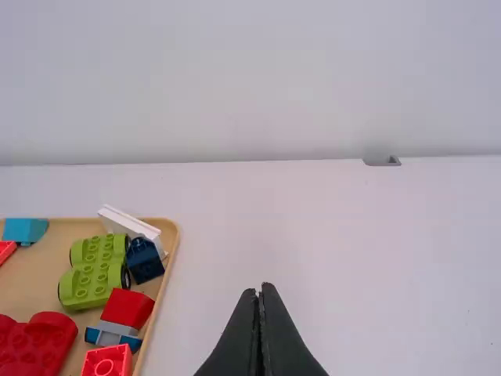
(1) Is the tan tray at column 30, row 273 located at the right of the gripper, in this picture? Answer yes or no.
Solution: No
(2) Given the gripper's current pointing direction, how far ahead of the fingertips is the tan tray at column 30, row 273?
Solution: The tan tray at column 30, row 273 is 19.2 centimeters ahead.
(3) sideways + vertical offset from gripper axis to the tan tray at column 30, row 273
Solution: Move the gripper 25.4 centimeters left and 15.8 centimeters down.
